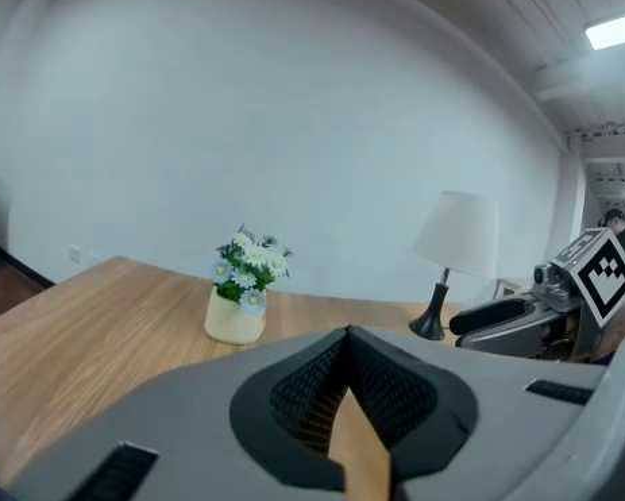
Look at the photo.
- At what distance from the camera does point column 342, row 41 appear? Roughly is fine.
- 67 centimetres
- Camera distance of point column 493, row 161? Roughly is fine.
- 92 centimetres
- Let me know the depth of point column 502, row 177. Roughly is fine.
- 96 centimetres
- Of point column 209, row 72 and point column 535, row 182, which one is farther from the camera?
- Point column 535, row 182
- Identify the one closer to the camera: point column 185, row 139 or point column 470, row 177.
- Point column 185, row 139
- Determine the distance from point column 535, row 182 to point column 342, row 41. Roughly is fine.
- 182 centimetres
